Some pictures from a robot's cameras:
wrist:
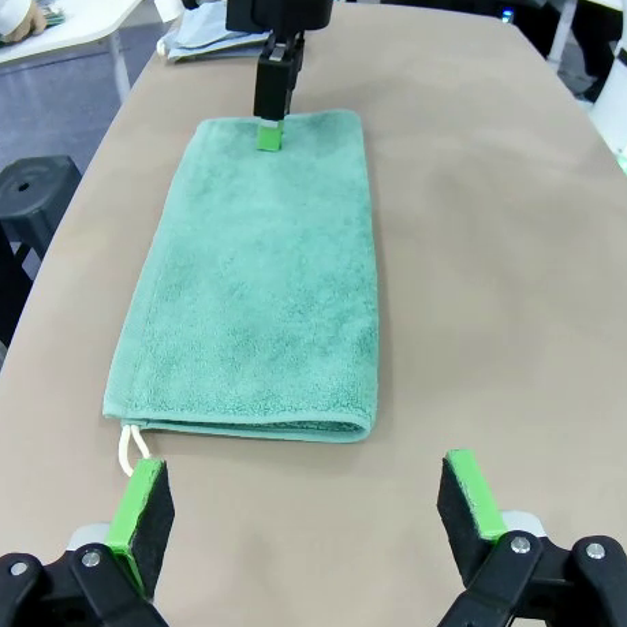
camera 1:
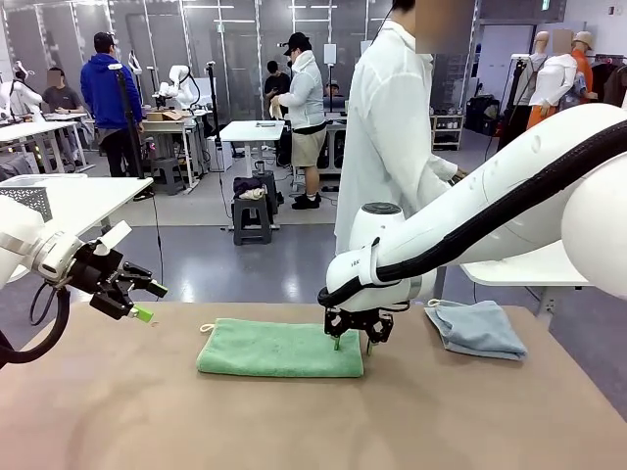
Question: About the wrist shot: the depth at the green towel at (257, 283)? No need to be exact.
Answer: 14 inches.

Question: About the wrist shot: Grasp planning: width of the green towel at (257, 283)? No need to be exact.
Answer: 7 inches.

